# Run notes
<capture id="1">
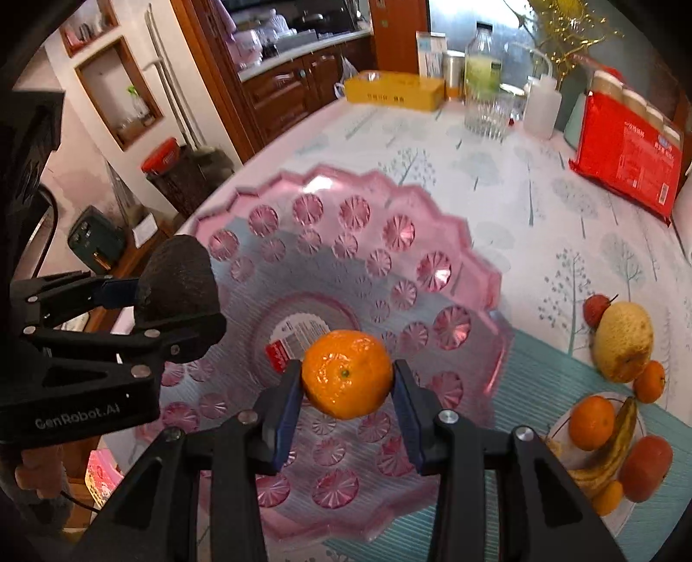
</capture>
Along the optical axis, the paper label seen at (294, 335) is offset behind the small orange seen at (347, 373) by 0.112 meters.
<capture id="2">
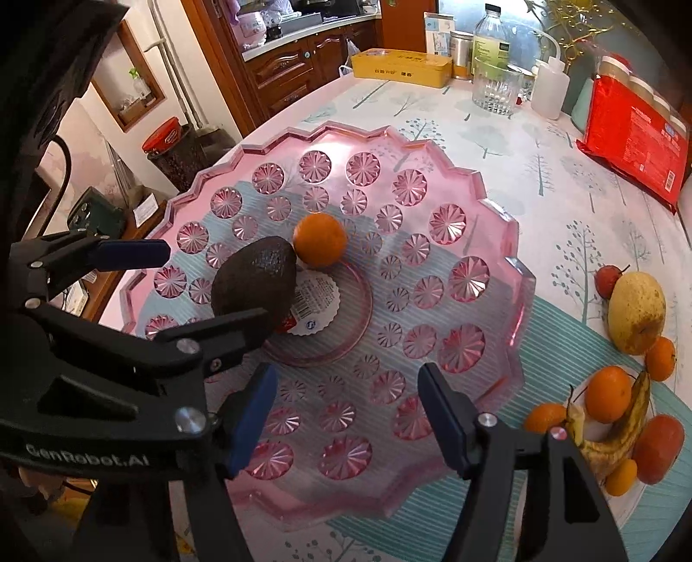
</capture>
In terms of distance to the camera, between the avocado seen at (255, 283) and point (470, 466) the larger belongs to the avocado seen at (255, 283).
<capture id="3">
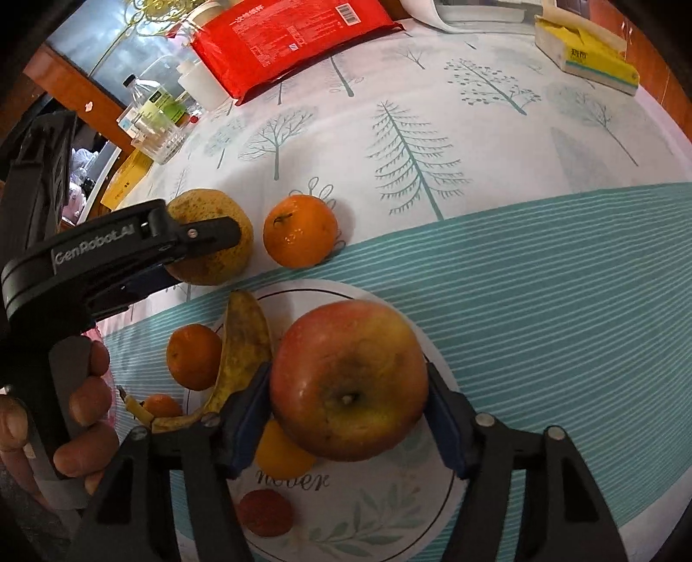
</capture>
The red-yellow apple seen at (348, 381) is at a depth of 0.083 meters.
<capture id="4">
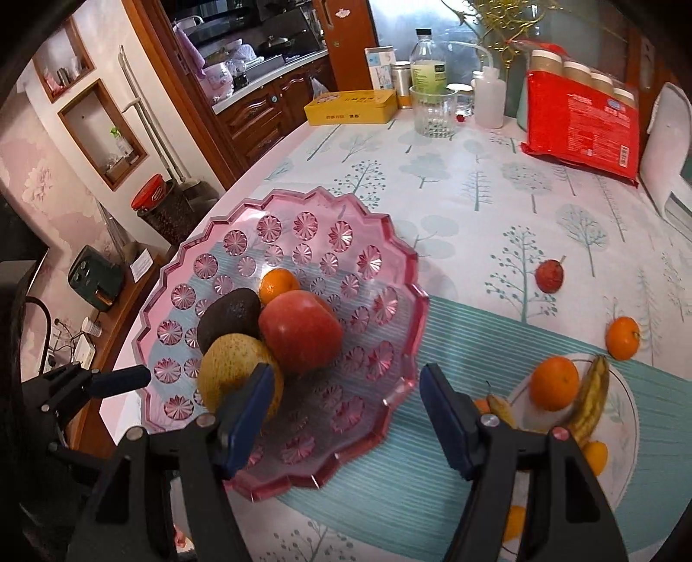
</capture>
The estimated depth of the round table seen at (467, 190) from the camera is 0.301 meters.
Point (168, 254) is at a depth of 1.184 meters.
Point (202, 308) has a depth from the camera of 0.258 meters.
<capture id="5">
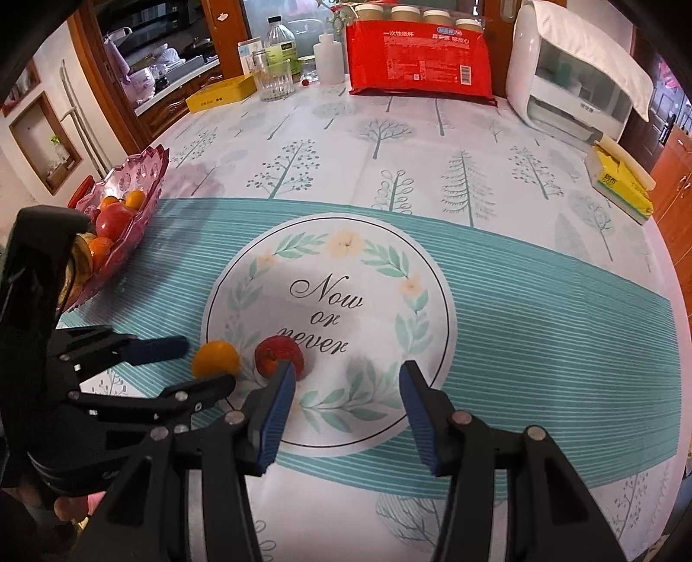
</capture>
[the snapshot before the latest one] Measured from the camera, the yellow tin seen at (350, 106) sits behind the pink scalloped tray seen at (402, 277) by 0.241 meters.
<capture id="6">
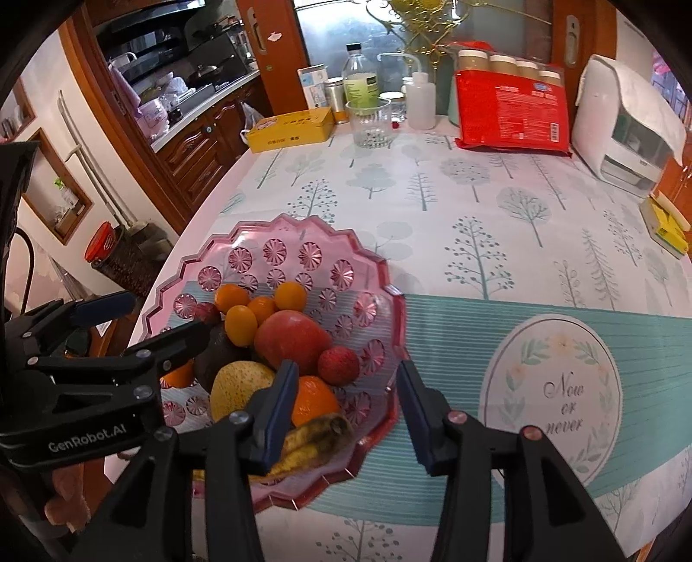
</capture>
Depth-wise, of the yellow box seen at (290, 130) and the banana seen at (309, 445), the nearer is the banana.
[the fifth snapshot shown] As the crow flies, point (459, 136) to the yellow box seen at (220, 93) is 0.544 meters.
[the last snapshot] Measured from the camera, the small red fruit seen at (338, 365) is 0.189 meters away.
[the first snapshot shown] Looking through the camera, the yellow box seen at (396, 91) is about 0.368 meters away.
